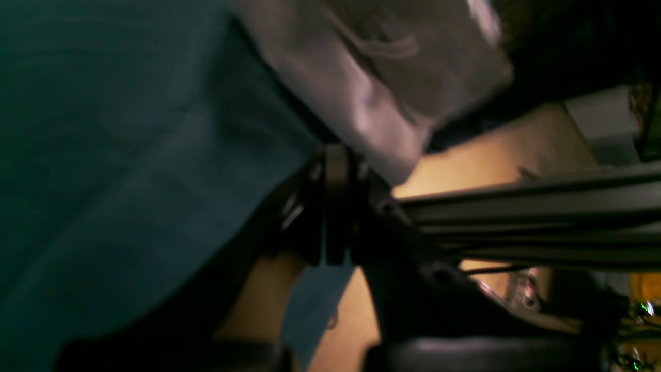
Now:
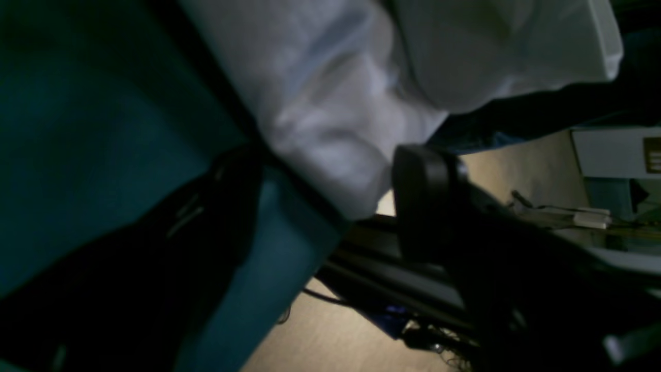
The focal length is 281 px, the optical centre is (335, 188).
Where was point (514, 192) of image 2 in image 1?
[520, 169]
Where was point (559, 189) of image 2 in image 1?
[564, 157]
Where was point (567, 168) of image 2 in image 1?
[567, 136]
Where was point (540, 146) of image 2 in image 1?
[533, 123]
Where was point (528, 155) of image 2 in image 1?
[524, 134]
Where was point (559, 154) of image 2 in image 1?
[554, 125]
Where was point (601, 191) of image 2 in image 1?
[607, 150]
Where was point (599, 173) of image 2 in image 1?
[600, 133]
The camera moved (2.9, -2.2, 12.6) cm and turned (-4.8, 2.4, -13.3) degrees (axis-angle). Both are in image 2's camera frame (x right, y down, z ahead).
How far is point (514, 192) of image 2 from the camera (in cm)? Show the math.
Match in image 1: (520, 169)
Lens distortion: small
Without the rotation = (520, 169) rotated by (4.8, -2.4, 13.3) degrees = (506, 187)
Disparity in x = 506 − 514 = -8 px, too small to triangulate
Depth ≈ 182.5 cm
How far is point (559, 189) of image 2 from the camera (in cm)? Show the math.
Match in image 1: (564, 157)
Lens distortion: small
Without the rotation = (564, 157) rotated by (4.8, -2.4, 13.3) degrees = (550, 186)
Disparity in x = 550 − 559 = -9 px, too small to triangulate
Depth ≈ 223.7 cm
